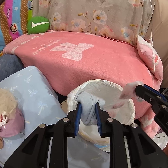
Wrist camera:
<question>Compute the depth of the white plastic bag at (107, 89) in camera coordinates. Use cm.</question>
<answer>It's roughly 34.9 cm from the lens.</answer>
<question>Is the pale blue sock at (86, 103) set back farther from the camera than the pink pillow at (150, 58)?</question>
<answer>no</answer>
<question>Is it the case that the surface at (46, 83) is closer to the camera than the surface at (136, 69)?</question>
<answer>yes</answer>
